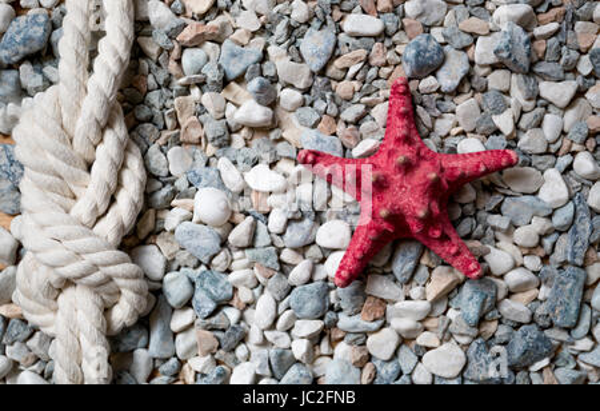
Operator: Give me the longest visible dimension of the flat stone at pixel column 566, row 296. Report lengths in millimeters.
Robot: About 29 millimeters.
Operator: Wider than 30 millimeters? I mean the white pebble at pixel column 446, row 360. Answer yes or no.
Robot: No.
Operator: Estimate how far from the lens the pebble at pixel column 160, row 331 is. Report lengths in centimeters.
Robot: About 38.2 centimeters.
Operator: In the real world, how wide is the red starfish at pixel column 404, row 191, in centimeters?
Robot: About 9.6 centimeters.
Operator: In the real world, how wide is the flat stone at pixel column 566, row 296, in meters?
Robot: About 0.015 meters.
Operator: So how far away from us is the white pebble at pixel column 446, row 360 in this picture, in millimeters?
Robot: About 378 millimeters.
